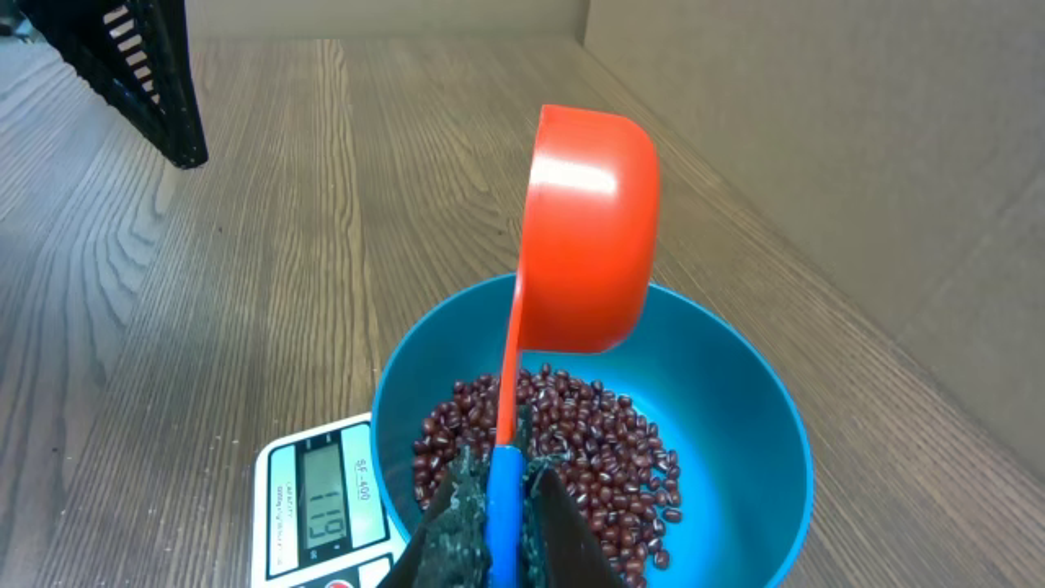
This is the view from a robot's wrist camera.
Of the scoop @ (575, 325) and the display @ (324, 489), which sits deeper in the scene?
That would be the display.
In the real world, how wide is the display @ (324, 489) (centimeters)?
Probably around 2.0 centimeters.
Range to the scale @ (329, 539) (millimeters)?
Roughly 249 millimeters.
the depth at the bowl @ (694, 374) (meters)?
Approximately 0.262 meters.
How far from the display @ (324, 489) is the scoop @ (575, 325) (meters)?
I get 0.206 meters.
